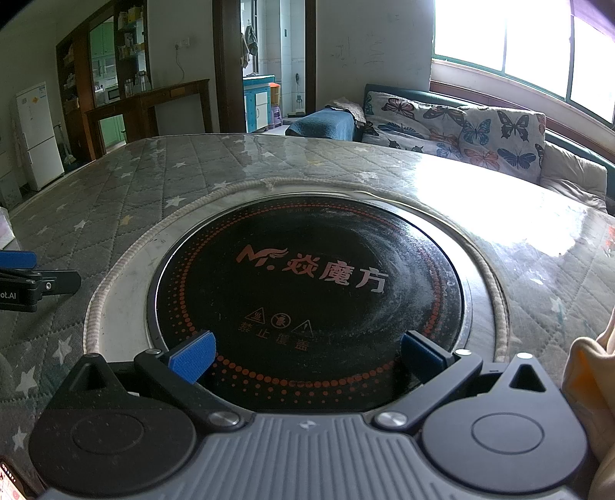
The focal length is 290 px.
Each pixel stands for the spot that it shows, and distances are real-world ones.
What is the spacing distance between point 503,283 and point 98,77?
519.0cm

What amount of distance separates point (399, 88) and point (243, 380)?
1891mm

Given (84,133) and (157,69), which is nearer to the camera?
(157,69)

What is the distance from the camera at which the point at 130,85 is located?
1.653 m

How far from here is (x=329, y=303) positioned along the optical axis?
178mm

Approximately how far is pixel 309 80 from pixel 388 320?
79.81 inches

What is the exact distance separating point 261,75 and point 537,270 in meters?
3.665

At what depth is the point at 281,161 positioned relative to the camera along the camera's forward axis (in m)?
0.374

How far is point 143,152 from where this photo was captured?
48.0cm

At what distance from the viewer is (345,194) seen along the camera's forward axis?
29.9 cm

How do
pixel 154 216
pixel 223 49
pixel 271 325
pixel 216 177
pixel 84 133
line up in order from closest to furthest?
pixel 271 325
pixel 154 216
pixel 216 177
pixel 223 49
pixel 84 133

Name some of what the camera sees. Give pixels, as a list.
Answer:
- round black glass hotplate (307, 292)

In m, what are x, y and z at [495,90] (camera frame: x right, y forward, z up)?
(1.543, 1.625, 1.447)

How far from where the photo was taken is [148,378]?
7.1 cm

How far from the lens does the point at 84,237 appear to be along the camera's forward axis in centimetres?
23.9

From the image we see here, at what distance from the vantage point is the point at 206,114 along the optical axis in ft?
6.838

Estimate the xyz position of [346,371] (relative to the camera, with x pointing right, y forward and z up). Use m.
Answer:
(0.020, 0.140, -0.054)

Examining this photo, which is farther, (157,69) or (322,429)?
(157,69)
